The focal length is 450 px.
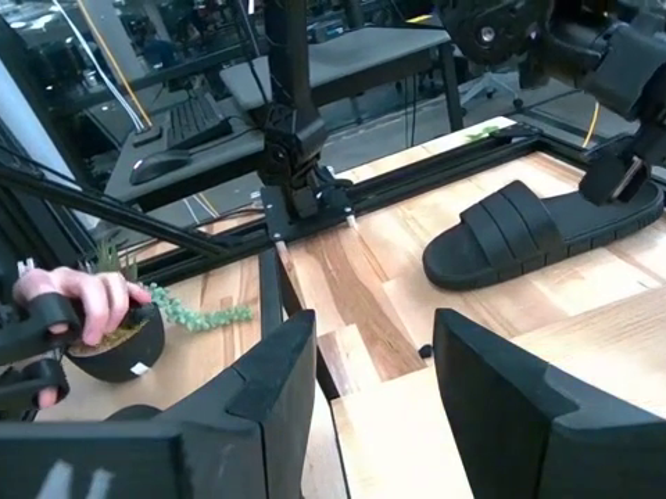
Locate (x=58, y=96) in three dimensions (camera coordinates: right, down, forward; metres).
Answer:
(-1.927, -1.078, 3.161)

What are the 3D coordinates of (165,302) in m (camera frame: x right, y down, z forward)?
(-0.204, 0.065, 0.552)

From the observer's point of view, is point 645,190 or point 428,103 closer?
point 645,190

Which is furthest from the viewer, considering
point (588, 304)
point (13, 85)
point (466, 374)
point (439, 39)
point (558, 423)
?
point (13, 85)

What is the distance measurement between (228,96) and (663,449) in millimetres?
1413

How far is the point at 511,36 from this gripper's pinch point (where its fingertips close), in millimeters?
282

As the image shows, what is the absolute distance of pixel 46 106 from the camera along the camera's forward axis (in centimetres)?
315.4

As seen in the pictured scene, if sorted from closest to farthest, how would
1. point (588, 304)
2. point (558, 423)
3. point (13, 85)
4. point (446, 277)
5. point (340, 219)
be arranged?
point (558, 423) < point (588, 304) < point (446, 277) < point (340, 219) < point (13, 85)

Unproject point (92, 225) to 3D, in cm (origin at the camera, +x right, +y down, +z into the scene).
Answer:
(-34.3, -3.4, 64.2)

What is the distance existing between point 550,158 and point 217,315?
52.6 centimetres

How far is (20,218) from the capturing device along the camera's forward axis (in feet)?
1.880

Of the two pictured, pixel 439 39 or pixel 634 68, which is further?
pixel 439 39

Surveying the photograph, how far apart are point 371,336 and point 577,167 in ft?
1.302

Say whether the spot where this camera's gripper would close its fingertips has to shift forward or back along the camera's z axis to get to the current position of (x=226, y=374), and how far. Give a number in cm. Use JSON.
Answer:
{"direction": "back", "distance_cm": 3.8}

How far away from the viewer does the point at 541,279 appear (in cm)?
45.2

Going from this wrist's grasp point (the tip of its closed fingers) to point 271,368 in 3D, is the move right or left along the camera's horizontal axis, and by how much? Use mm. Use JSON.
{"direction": "left", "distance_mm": 22}

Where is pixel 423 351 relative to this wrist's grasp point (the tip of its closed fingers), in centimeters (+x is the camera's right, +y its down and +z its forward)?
(7.2, 7.5, 30.2)

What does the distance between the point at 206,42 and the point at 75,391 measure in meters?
3.325

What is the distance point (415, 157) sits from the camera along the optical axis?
80.6 centimetres

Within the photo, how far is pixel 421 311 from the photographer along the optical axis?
0.466m

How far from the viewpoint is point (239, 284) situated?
0.611 meters

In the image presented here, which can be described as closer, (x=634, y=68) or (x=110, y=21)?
(x=634, y=68)

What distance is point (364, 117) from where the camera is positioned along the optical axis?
131.82 inches

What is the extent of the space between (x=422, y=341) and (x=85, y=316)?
287mm

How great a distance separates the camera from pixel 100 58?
124.83 inches

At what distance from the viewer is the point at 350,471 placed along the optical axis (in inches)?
11.45

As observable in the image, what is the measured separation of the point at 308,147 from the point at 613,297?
385 millimetres
